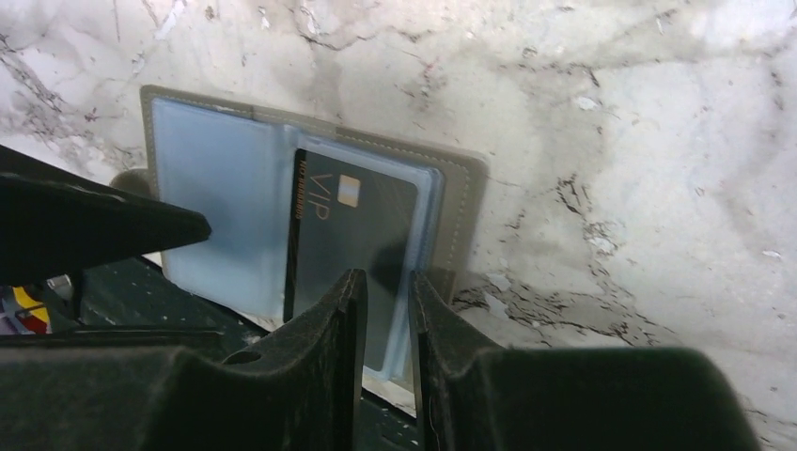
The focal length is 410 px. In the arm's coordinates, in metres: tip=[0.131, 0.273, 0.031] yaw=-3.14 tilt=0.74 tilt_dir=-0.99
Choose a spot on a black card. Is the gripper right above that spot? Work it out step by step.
Black card: pixel (352, 204)
Where the gripper would land: (397, 271)
Gap right in the picture ≈ -0.018 m
Gap up in the picture ≈ 0.025 m
Picture right, in the arm's axes = (cos(yaw), sin(yaw)) = (cos(-3.14), sin(-3.14)) = (-1.000, -0.002)
Picture up, in the arm's axes = (-sin(yaw), cos(yaw)) = (0.002, -1.000)
Move = gap right * picture right + gap up * picture up = -0.018 * (-1.000, -0.002) + 0.025 * (0.002, -1.000) = (0.018, -0.025) m
Target = tip + move = (0.131, 0.273) + (0.018, -0.025) = (0.149, 0.248) m
Length of the move = sqrt(0.018^2 + (-0.025)^2) = 0.031 m
Lined up (within 0.02 m)? 0.031 >= 0.02, so no
